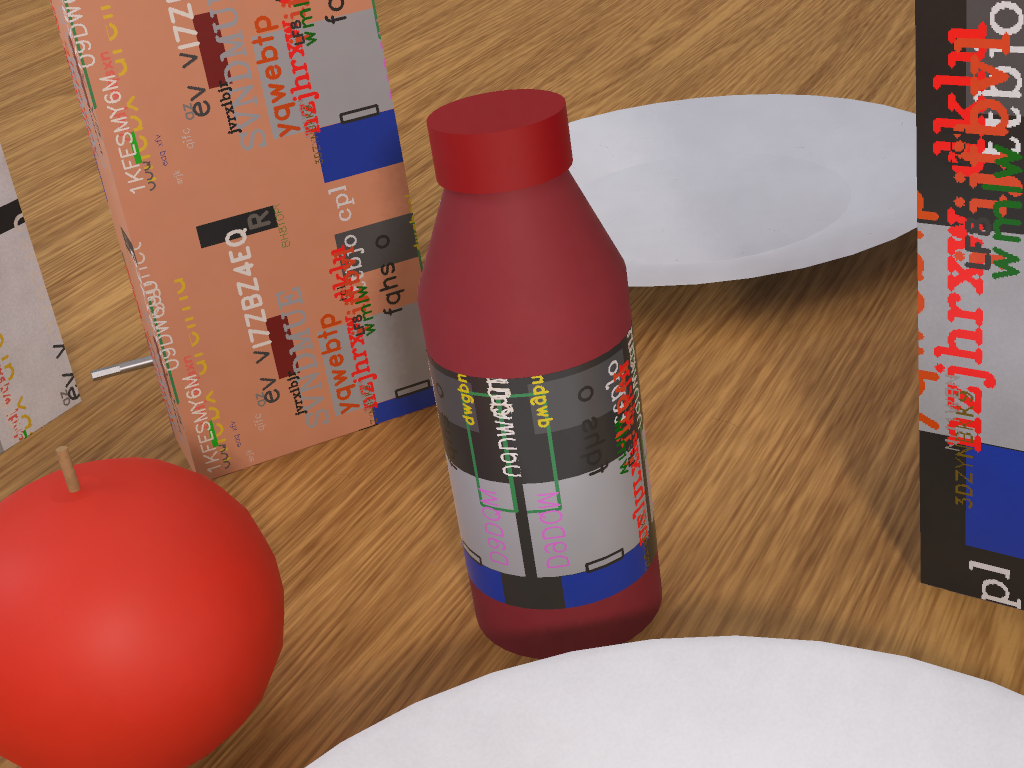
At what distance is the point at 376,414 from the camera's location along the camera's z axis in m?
0.46

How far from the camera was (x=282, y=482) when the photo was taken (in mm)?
438

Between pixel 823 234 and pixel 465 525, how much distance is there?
0.24m

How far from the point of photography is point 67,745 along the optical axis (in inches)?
11.54

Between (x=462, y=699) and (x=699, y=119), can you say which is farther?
(x=699, y=119)

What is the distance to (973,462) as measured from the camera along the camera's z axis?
325 millimetres

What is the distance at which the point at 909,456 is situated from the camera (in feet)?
1.32

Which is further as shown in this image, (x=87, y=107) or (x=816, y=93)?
(x=816, y=93)

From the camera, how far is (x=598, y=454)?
1.055 feet

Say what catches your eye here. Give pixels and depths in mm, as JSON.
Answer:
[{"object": "plate", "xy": [746, 183], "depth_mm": 596}]

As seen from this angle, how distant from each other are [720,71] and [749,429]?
0.38 meters

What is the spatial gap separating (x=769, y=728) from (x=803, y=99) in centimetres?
41.6

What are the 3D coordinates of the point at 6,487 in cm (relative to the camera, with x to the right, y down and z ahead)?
(-16.2, 3.3, 46.0)

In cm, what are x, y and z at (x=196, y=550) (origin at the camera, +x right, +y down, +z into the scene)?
(-6.6, 3.5, 30.1)

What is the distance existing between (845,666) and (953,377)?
0.07 metres

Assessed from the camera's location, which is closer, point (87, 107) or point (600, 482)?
point (600, 482)

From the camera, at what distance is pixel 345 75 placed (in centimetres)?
41.4

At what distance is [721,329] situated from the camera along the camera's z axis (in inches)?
19.24
